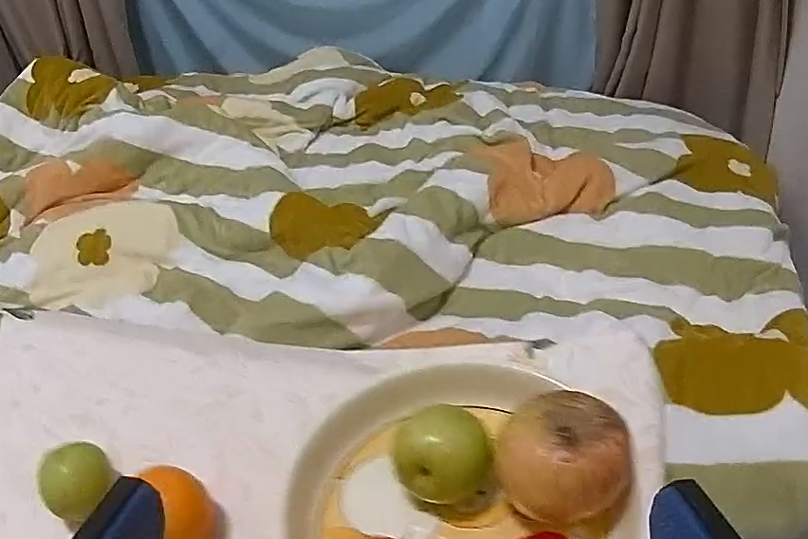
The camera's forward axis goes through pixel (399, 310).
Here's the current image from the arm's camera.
camera frame is x forward, y right, z up. where is the green apple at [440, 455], in metres?
0.294, 0.019, -0.069
